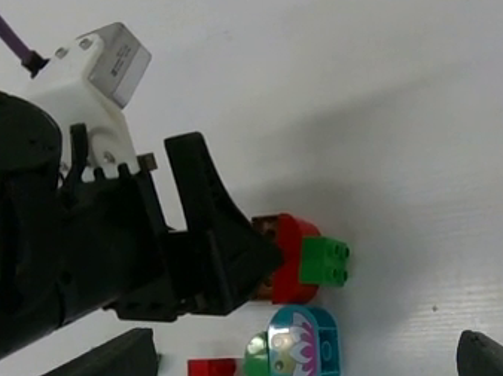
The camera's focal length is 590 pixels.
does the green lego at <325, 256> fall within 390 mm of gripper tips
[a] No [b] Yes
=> [b] Yes
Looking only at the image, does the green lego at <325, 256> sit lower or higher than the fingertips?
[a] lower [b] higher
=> [b] higher
